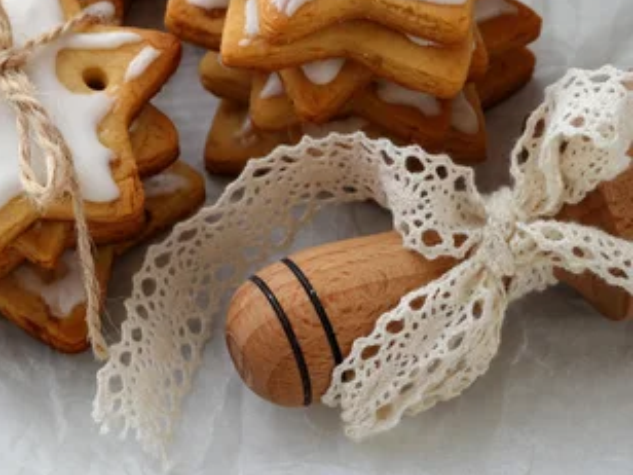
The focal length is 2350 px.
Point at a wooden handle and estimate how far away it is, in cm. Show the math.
Position in the image: (317, 311)
Endpoints: (237, 369), (405, 249)
Span in the image = √((405 − 237)² + (369 − 249)²) = 206 px
True span ≈ 4.1 cm
Distance = focal length × true span ÷ span in the image = 2350 × 4.1 ÷ 206 = 46.8 cm
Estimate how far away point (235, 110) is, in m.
0.52
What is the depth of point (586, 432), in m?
0.49
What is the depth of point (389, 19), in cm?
46.5
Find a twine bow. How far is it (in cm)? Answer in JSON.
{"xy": [15, 89], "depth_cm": 46.8}
